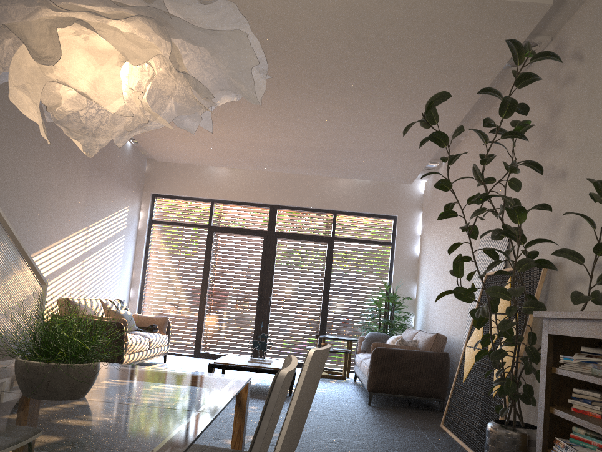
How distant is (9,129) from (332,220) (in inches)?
229

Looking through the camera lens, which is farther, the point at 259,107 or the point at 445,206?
the point at 259,107

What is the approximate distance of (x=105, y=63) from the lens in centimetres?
162

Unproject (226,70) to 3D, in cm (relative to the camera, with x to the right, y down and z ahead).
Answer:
(-23, -47, 172)

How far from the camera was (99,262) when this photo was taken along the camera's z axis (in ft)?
27.7

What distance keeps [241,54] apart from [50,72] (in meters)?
0.55

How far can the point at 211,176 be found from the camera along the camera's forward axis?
10.3 m

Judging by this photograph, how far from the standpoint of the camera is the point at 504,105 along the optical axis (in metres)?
3.96

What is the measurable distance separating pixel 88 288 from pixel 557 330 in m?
6.79

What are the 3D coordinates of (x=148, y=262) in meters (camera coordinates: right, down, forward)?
(-2.82, 0.68, 10.20)

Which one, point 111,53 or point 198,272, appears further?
point 198,272

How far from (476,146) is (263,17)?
3.38m

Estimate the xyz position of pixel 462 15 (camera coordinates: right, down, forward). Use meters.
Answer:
(1.26, -1.63, 4.39)

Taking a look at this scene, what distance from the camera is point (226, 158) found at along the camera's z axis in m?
9.30

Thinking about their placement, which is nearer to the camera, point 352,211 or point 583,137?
point 583,137

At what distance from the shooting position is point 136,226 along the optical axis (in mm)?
10012

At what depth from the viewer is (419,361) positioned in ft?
21.0

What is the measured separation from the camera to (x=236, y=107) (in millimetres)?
6864

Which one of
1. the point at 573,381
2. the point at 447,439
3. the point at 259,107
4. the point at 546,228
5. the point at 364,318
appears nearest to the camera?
the point at 573,381

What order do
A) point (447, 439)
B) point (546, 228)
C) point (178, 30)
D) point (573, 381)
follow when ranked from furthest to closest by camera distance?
point (447, 439)
point (546, 228)
point (573, 381)
point (178, 30)

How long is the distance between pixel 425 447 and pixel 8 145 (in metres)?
5.06

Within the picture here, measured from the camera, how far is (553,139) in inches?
179

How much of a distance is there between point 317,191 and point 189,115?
8163 millimetres
